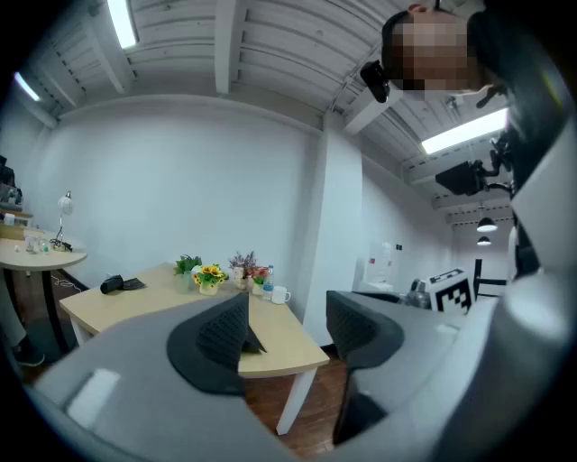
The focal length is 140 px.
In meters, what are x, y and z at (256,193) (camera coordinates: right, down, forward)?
(-0.333, -0.374, 1.328)

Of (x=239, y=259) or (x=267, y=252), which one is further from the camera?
(x=267, y=252)

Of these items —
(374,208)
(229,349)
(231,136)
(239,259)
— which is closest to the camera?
(229,349)

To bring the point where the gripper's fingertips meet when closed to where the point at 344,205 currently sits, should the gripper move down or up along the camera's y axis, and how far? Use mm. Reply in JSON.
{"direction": "up", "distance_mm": 317}

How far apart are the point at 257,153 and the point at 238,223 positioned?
0.780 m

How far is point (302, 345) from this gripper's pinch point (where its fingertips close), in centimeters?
50.1

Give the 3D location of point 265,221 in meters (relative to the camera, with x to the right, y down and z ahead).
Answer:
(-0.240, -0.090, 1.350)

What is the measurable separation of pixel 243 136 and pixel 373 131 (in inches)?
78.91

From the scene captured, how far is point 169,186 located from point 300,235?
57.21 inches

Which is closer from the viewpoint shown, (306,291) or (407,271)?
(306,291)

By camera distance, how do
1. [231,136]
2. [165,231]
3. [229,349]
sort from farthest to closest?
[231,136]
[165,231]
[229,349]

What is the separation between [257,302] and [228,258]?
637 millimetres

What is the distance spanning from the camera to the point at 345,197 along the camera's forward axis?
1363mm

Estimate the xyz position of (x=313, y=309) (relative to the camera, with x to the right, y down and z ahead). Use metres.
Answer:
(0.224, 0.741, 1.166)

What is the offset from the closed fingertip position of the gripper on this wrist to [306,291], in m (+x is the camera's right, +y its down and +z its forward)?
(0.149, 0.528, 1.105)

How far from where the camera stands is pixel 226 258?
1.215 m

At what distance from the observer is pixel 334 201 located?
1312 mm

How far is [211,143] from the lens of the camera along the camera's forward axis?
1179 millimetres

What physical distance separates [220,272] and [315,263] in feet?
2.629

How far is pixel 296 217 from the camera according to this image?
145.6cm

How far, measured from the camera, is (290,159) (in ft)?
4.796

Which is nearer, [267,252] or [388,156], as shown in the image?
[267,252]

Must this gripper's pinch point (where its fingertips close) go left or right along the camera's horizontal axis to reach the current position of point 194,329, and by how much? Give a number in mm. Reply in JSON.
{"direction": "left", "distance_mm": 47}

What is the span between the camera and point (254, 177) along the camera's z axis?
4.346 ft

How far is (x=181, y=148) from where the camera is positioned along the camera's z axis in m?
1.072

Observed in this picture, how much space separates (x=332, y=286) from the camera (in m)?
1.241

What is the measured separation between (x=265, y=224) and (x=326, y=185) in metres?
0.729
